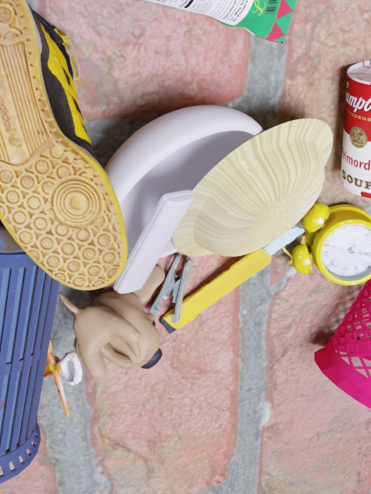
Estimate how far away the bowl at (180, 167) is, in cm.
58.7
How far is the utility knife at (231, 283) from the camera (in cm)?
70.3
